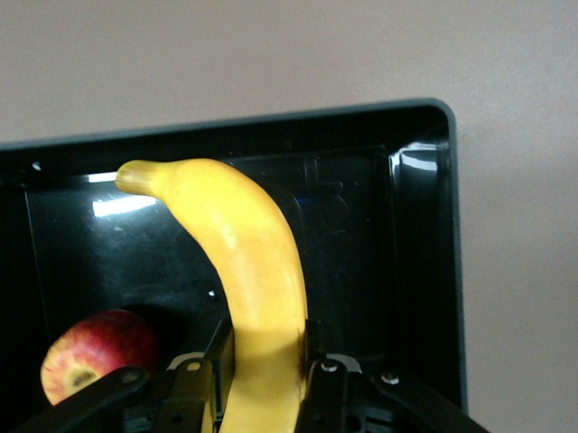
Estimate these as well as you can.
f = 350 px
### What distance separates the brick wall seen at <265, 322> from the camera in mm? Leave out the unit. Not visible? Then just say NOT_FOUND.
NOT_FOUND

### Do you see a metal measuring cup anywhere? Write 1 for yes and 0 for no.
0

### Give a pixel on any box wall, and its distance along the optical axis in mm. Not visible? Then just say NOT_FOUND.
<271, 134>, 210 millimeters

### Where in the image can you see the banana? Not visible? Then just say NOT_FOUND.
<257, 271>

